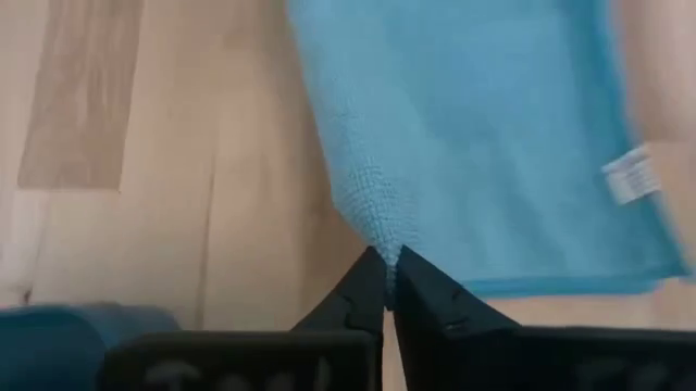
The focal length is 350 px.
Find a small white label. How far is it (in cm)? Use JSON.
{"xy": [630, 173], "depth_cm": 18.7}
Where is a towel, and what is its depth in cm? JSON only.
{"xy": [477, 141], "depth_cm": 18.4}
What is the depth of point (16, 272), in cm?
15.5
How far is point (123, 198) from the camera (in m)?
0.165
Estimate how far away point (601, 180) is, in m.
0.185
